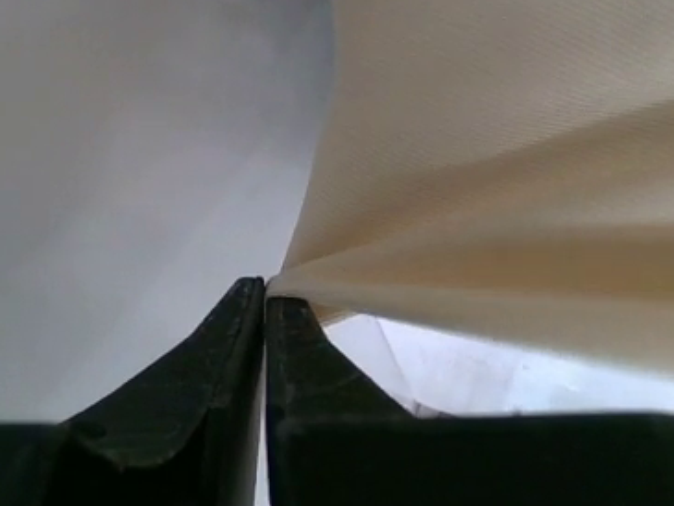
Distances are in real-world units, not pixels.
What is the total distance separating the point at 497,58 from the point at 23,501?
0.437 ft

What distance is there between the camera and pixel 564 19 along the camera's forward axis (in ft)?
0.447

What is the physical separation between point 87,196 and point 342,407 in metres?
0.086

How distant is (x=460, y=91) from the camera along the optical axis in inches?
5.96

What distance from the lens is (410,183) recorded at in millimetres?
161

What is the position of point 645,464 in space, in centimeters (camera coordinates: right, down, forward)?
(1.4, 0.9, 3.4)

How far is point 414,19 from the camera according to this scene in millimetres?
148

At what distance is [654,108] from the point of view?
0.142 m

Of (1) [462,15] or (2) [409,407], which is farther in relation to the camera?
(2) [409,407]

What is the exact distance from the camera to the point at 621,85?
5.54 inches

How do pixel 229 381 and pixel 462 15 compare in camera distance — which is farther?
pixel 462 15

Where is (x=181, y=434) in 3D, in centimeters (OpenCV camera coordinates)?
(-1.5, 1.8, 7.1)

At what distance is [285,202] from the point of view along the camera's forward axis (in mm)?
218

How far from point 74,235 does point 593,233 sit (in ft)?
0.361

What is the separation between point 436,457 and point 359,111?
0.436 feet

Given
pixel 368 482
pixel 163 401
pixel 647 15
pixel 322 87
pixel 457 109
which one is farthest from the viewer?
pixel 322 87

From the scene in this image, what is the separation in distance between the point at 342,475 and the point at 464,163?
0.131 m

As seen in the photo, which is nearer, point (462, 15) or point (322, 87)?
point (462, 15)

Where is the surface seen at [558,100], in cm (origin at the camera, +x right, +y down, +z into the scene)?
(4.4, -3.1, 14.7)

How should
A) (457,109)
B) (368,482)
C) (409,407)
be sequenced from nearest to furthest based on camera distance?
1. (368,482)
2. (457,109)
3. (409,407)

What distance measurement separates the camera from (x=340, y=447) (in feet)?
0.109

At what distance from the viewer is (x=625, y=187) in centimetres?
15.3
